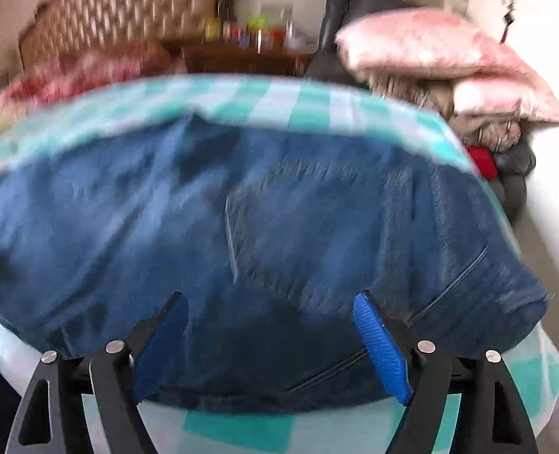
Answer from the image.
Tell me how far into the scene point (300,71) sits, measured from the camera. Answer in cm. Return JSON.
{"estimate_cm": 93.8}
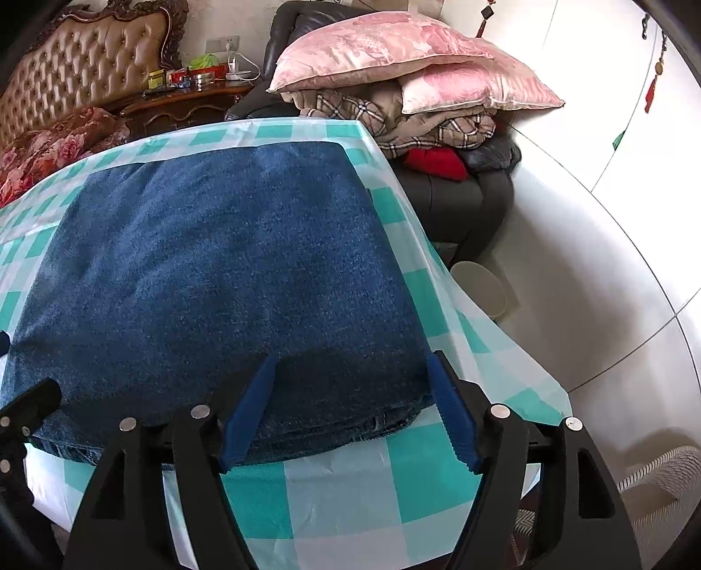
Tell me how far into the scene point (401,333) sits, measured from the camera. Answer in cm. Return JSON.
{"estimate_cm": 12.5}
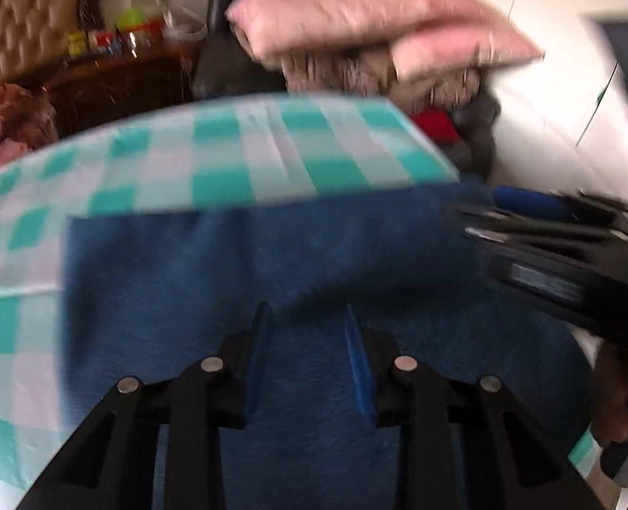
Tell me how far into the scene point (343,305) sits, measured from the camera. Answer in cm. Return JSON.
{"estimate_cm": 14.5}
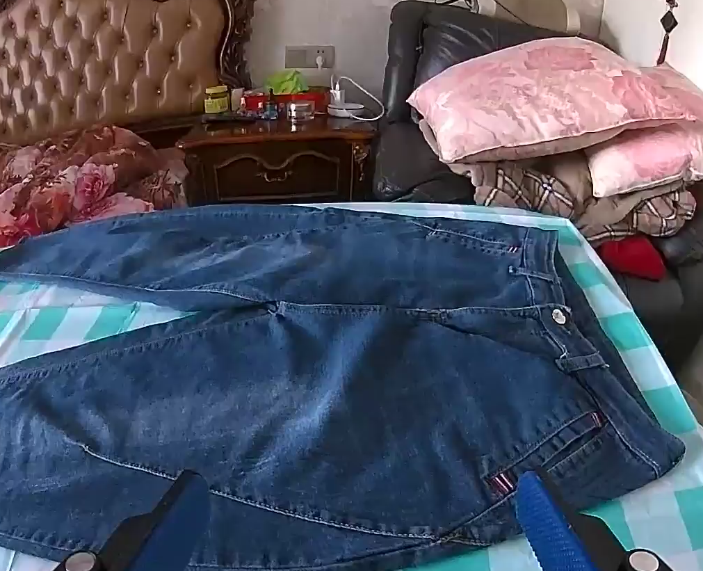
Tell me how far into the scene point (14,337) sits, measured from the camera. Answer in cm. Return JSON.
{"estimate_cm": 42.6}
